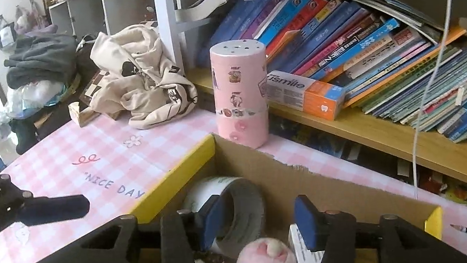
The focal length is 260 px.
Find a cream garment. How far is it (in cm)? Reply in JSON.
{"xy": [139, 80], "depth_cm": 49.7}
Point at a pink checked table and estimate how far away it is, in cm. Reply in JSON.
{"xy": [101, 158], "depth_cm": 43.1}
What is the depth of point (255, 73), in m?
0.360
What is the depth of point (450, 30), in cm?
30.3
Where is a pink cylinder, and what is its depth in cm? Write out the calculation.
Position in the image: (239, 94)
Edges: (214, 96), (265, 92)
Size in the image = √((265 − 214)² + (96 − 92)²) = 51 px
True size ≈ 7.9 cm
Distance = focal length × true size / size in the image = 260 × 7.9 / 51 = 40.3 cm
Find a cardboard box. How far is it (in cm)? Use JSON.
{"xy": [335, 189], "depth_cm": 23.0}
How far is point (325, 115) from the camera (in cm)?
42.4
